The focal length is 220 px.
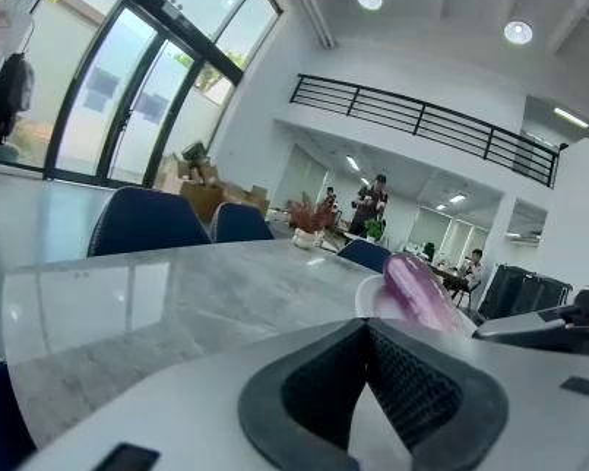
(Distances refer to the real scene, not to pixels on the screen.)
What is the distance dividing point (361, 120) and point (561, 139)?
5.84 m

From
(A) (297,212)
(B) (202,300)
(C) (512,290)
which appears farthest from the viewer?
(C) (512,290)

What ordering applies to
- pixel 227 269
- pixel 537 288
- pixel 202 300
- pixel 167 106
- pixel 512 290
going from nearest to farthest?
pixel 202 300 → pixel 227 269 → pixel 537 288 → pixel 512 290 → pixel 167 106

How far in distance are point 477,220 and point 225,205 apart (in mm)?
7224

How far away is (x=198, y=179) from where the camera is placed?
11.160 feet

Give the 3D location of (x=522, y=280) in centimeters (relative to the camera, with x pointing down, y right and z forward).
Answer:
(72.3, 295.3, 193.1)

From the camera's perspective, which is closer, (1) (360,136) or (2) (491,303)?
(2) (491,303)

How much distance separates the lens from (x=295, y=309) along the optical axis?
52.5cm

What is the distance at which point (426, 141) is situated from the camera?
331.7cm

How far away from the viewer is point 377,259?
1392 millimetres

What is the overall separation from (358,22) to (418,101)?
286.0 centimetres

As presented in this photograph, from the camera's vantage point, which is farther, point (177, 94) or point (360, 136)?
point (360, 136)

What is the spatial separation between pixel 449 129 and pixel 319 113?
9.075 feet

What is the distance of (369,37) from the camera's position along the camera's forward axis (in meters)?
3.82

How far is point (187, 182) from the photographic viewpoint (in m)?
3.23

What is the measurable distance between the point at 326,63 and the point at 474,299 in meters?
6.15

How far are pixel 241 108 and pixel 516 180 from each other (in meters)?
5.45

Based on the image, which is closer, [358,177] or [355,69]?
[355,69]

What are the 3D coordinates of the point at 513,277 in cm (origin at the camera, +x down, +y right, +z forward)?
(72.4, 305.9, 215.8)

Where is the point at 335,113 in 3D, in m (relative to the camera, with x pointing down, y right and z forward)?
(-2.551, 0.749, 4.143)

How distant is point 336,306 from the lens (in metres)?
0.59

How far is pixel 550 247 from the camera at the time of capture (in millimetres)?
2124

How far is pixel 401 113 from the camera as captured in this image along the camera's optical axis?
366.0cm
